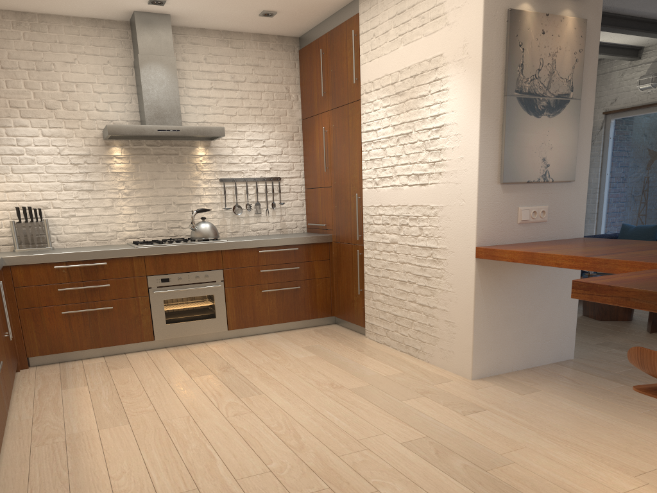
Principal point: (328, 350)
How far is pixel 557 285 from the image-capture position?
13.3 ft

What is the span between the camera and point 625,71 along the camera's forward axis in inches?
302

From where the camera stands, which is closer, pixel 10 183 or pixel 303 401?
pixel 303 401

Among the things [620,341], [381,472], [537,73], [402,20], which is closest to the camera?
[381,472]

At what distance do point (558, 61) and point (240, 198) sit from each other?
315cm

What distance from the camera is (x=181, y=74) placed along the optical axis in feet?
16.9

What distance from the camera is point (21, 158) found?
15.6ft

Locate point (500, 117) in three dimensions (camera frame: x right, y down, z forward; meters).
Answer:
(1.08, -1.47, 3.52)

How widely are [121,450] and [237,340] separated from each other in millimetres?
2385

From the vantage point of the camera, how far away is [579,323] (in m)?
5.42

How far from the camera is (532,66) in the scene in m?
3.51

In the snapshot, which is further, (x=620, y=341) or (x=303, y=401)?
(x=620, y=341)

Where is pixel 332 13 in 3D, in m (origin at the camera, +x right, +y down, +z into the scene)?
(0.04, -2.94, 4.88)

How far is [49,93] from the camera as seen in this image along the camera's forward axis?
4.74 meters

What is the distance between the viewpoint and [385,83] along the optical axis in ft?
14.1

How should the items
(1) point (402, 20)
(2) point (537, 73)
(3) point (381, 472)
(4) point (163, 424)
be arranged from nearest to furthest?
1. (3) point (381, 472)
2. (4) point (163, 424)
3. (2) point (537, 73)
4. (1) point (402, 20)

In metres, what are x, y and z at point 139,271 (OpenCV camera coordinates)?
(-1.62, -0.68, 4.81)

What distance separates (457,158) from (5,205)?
12.4 ft

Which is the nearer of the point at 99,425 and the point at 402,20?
the point at 99,425

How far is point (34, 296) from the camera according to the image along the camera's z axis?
4492mm

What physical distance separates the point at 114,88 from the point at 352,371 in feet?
10.9

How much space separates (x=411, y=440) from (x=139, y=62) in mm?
3945

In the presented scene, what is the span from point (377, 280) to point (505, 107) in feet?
5.80
